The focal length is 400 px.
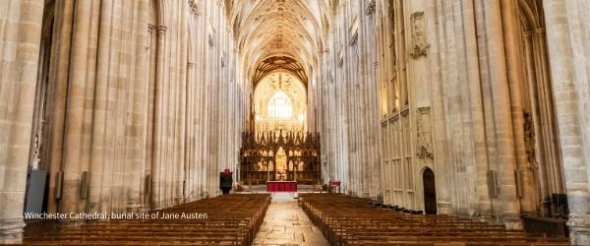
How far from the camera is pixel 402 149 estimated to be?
15508 mm

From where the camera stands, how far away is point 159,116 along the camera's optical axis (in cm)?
1631

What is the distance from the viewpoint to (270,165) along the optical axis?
43938mm

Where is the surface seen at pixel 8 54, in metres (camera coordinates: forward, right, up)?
(7.06, -5.12, 1.22)

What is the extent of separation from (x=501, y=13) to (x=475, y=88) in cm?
227

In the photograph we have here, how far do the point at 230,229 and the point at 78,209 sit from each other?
4911 millimetres

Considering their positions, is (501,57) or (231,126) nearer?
(501,57)

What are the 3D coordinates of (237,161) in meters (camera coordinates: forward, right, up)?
(40.75, -5.93, -4.00)

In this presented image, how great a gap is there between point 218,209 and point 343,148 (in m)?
18.7

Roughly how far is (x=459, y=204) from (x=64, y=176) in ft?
35.6

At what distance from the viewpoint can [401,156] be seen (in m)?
15.6

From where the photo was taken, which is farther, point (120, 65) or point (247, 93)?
point (247, 93)

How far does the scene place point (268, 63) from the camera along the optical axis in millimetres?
62000

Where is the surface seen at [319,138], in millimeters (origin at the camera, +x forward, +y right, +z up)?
(46250, 2817, -1782)

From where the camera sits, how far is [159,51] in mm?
16625

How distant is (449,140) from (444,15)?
393cm

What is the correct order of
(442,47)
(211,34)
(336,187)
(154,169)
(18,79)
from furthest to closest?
1. (336,187)
2. (211,34)
3. (154,169)
4. (442,47)
5. (18,79)

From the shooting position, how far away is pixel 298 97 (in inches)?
2734

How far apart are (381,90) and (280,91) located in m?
51.9

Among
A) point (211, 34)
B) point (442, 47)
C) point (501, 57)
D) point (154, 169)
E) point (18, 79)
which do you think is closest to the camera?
point (18, 79)

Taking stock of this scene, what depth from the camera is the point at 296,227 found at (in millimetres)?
13266

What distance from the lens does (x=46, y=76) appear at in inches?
703

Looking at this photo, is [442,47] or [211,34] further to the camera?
[211,34]
